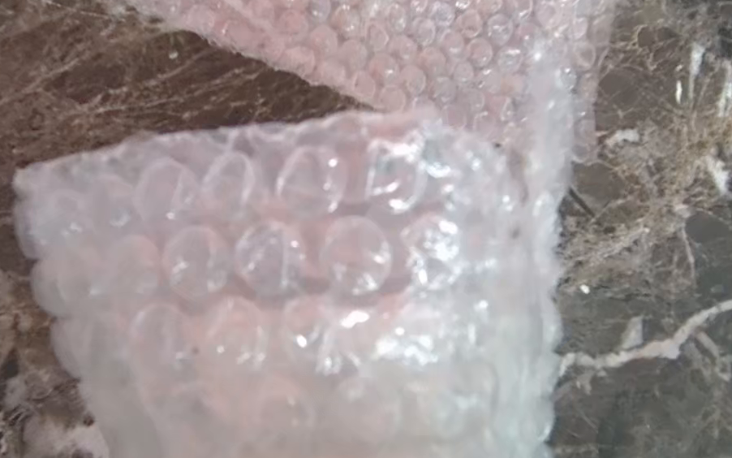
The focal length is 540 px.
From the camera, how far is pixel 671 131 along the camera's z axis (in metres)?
0.217

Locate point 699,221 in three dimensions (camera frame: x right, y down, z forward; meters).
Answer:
(0.126, -0.002, 0.215)

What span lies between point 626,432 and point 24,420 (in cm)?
18.6

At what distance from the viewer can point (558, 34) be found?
0.651ft

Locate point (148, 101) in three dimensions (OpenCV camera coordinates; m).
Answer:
(-0.062, -0.034, 0.154)

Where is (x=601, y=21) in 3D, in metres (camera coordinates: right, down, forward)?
(0.085, -0.070, 0.208)

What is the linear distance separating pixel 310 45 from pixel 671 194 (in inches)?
5.66

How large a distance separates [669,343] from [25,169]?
215 mm

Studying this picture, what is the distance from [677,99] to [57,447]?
23.8 centimetres

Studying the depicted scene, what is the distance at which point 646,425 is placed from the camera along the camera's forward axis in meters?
0.192

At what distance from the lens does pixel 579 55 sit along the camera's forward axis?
20.1 centimetres

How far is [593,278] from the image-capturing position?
194 millimetres

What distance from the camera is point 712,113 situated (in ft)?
0.740

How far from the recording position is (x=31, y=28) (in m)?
0.147

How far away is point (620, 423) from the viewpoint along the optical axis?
189 millimetres

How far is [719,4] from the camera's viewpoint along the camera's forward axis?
237mm

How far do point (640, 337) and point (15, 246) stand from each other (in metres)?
0.200
